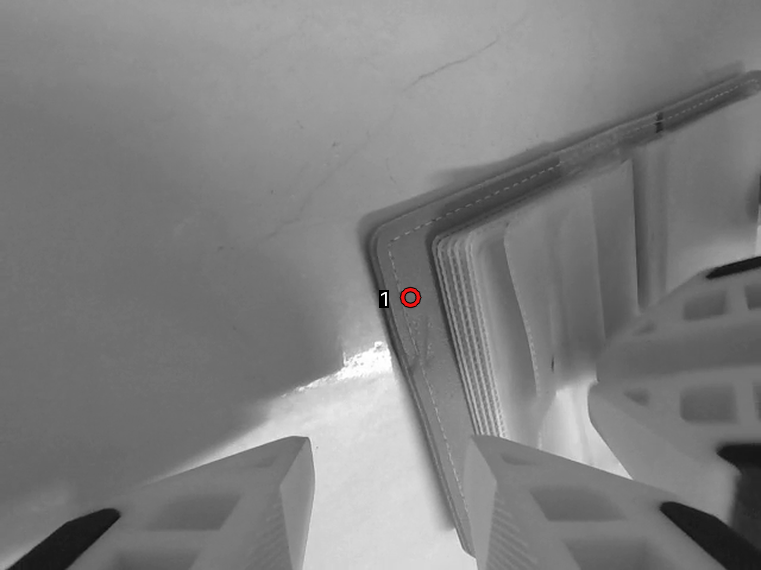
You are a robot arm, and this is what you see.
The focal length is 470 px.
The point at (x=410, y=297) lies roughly 3.8 cm from the fingertips.
